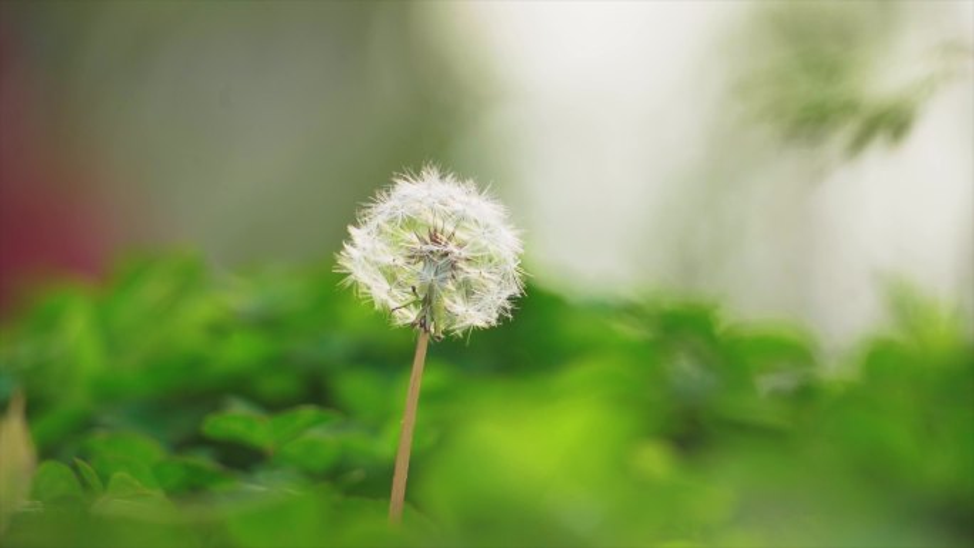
Quick one: how much further out is the out-of-focus leaf located at [239, 429] than the thin plant stalk located at [407, 431]?
Options: 43 mm | 84 mm | 165 mm | 323 mm
Answer:
84 mm
i need the depth for the spot at [678, 422]
Options: 356 mm | 245 mm | 516 mm | 750 mm
Answer:
516 mm
Which is closer to the camera if you compare the spot at [882, 443] and the spot at [412, 207]?
Options: the spot at [882, 443] | the spot at [412, 207]
Answer:
the spot at [412, 207]
What distance is the spot at [402, 252] from the camera at?
Options: 360 mm | 656 mm | 198 mm | 1195 mm
Answer:
360 mm
How distant is the spot at [412, 207] from the out-of-focus leaf located at [239, 429]?
Options: 29 mm | 17 mm | 79 mm | 47 mm
Answer:
79 mm
